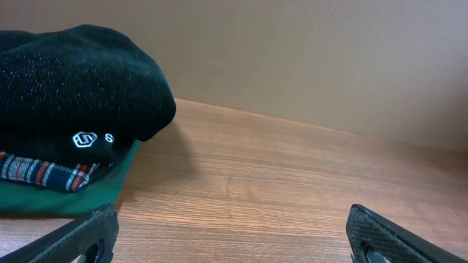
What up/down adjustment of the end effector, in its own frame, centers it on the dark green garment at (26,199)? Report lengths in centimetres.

9.8 cm down

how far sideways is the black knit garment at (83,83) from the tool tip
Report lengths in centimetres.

15.8 cm left

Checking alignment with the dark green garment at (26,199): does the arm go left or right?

left

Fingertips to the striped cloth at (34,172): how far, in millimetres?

253 mm

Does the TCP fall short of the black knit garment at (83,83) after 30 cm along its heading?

no

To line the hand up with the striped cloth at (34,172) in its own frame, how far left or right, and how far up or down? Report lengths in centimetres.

20.6 cm left, 7.2 cm down

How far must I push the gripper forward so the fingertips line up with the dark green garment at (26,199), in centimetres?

11.6 cm

